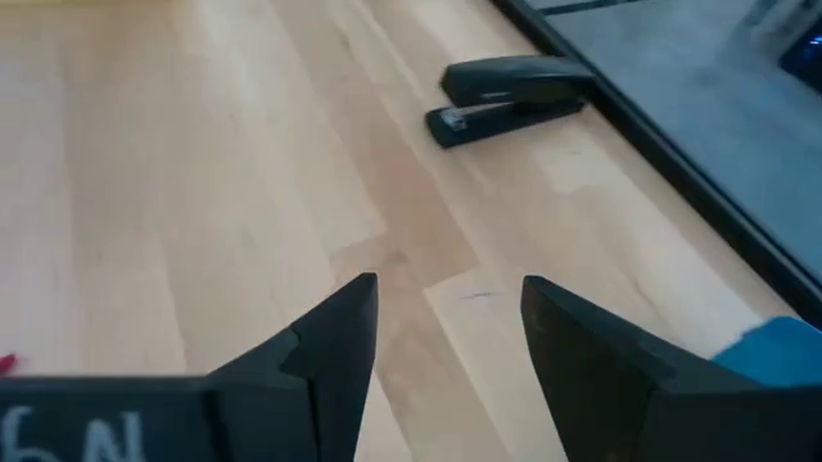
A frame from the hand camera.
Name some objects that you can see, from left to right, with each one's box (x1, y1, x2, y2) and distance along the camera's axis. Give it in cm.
1. red object: [0, 354, 17, 376]; 20.9 cm
2. black stapler: [426, 56, 593, 149]; 31.2 cm
3. blue plastic object: [713, 317, 822, 388]; 21.2 cm

